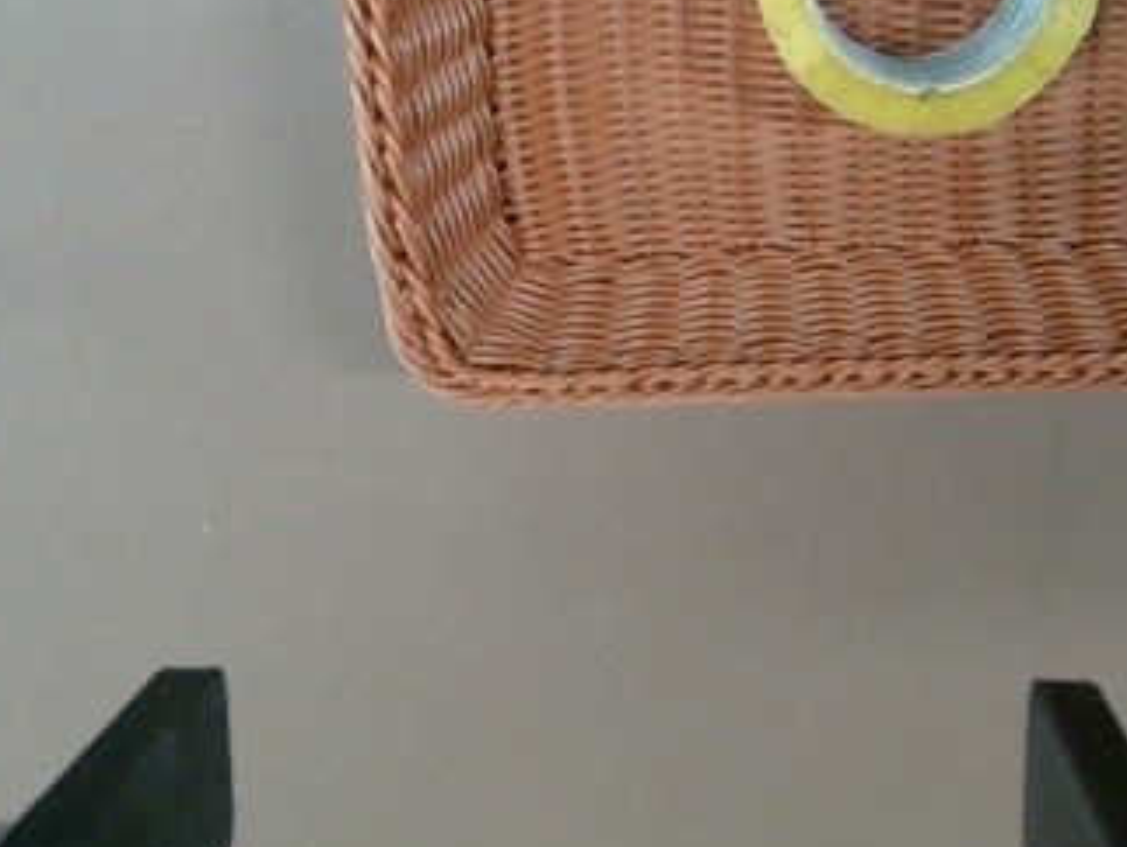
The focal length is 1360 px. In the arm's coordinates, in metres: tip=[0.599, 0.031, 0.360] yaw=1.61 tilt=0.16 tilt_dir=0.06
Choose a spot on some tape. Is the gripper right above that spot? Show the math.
Tape: pixel (943, 92)
Spot straight below the gripper: (686, 164)
Gap right in the picture ≈ 0.087 m
Gap up in the picture ≈ 0.034 m
Picture right, in the arm's axes = (cos(yaw), sin(yaw)) = (cos(1.61), sin(1.61)) = (-0.039, 0.999)
Picture up, in the arm's axes = (-sin(yaw), cos(yaw)) = (-0.999, -0.039)
Move = gap right × picture right + gap up × picture up = 0.087 × (-0.039, 0.999) + 0.034 × (-0.999, -0.039) = (-0.037, 0.086) m
New position = tip + move = (0.599, 0.031) + (-0.037, 0.086) = (0.562, 0.117) m
Length of the move = √((-0.037)² + 0.086²) = 0.094 m
Lined up (within 0.02 m)? 0.094 ≥ 0.02, so no
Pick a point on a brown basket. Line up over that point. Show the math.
Brown basket: pixel (617, 208)
Spot straight below the gripper: (686, 164)
Gap right in the picture ≈ -0.027 m
Gap up in the picture ≈ -0.017 m
Picture right, in the arm's axes = (cos(yaw), sin(yaw)) = (cos(1.61), sin(1.61)) = (-0.039, 0.999)
Picture up, in the arm's axes = (-sin(yaw), cos(yaw)) = (-0.999, -0.039)
Move = gap right × picture right + gap up × picture up = -0.027 × (-0.039, 0.999) + (-0.017) × (-0.999, -0.039) = (0.018, -0.026) m
New position = tip + move = (0.599, 0.031) + (0.018, -0.026) = (0.617, 0.005) m
Length of the move = √(0.018² + (-0.026)²) = 0.032 m
Already lined up (within 0.02 m)? 0.032 ≥ 0.02, so no
